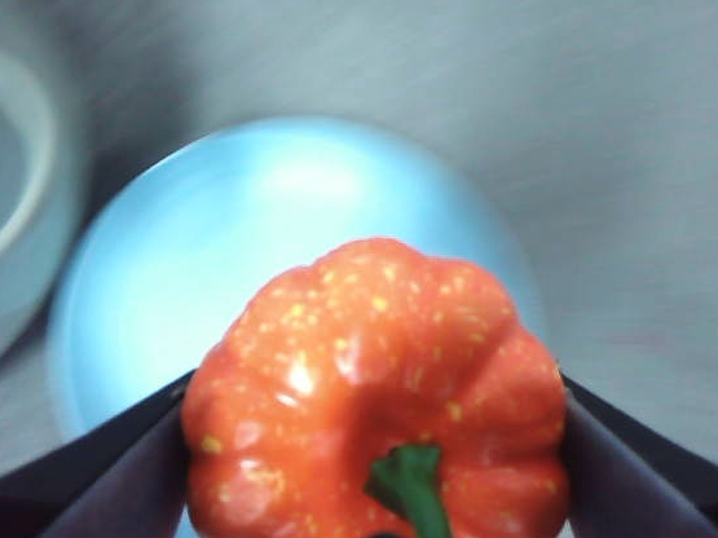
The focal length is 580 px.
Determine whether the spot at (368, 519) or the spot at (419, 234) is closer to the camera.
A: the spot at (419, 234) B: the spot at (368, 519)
B: the spot at (368, 519)
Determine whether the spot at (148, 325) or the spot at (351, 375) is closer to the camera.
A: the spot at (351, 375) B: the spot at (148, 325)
A: the spot at (351, 375)
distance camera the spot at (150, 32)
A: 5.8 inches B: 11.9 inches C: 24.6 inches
B: 11.9 inches
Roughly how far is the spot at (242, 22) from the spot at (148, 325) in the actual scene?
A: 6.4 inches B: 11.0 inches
A: 6.4 inches
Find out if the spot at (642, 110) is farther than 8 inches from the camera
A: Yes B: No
A: Yes
